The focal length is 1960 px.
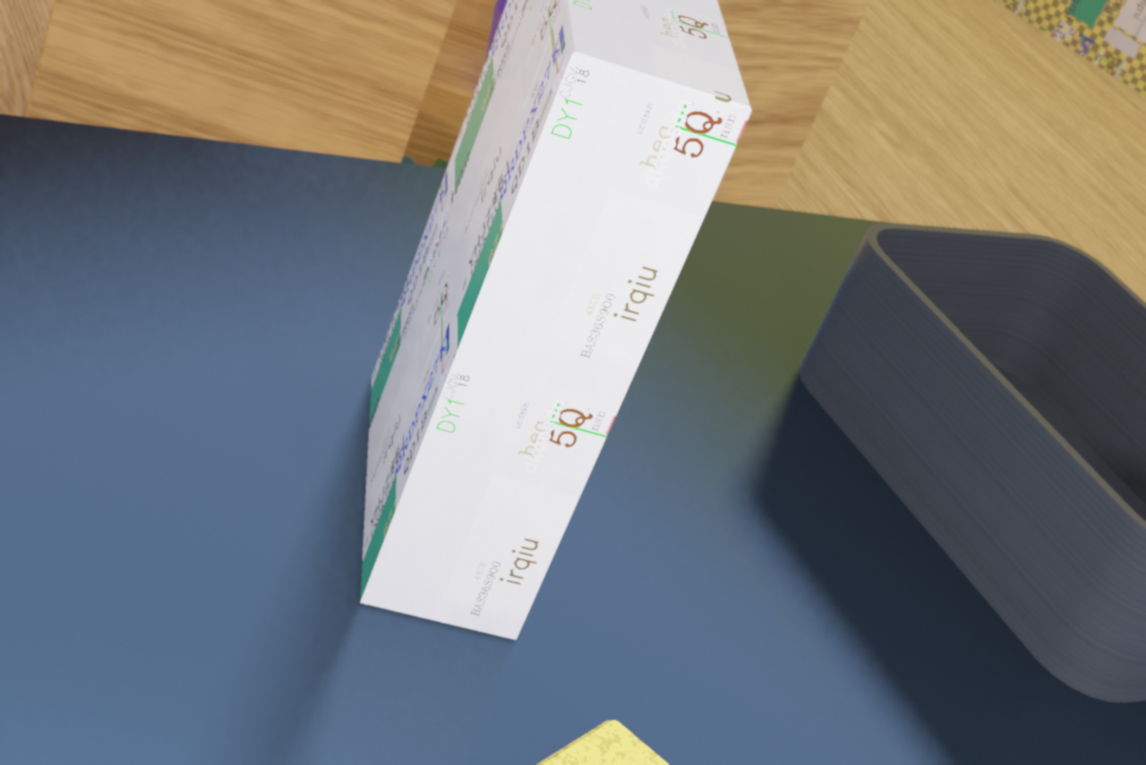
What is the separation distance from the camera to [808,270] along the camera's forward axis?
1.050 metres

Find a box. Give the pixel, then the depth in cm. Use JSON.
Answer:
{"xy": [538, 294], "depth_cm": 62.5}

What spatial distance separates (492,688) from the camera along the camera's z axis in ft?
2.223

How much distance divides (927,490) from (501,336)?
304 millimetres

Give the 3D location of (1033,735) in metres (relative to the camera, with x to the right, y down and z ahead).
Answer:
(0.180, 0.138, 0.768)

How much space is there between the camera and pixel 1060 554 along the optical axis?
0.804 m

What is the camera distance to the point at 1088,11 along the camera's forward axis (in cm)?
375.1

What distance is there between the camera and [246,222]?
2.891ft

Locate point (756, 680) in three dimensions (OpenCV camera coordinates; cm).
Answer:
(6.9, 11.2, 73.4)

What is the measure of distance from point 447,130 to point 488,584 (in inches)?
66.92

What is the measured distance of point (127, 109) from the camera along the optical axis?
2107 mm

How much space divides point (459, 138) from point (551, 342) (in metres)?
0.146

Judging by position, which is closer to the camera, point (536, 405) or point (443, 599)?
point (536, 405)

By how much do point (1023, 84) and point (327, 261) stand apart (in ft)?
9.245

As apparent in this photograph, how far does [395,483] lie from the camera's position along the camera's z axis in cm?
68.4

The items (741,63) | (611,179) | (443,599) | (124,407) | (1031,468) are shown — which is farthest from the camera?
(741,63)

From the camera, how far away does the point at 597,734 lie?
61.6cm

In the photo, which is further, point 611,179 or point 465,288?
point 465,288
